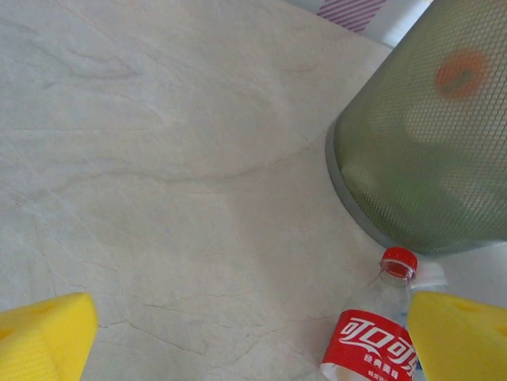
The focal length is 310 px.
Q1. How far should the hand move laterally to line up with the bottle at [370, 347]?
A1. right: 3.4in

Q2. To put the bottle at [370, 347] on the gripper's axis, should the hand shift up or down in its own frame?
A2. down

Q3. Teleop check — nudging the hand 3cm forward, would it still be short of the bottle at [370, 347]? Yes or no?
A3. yes

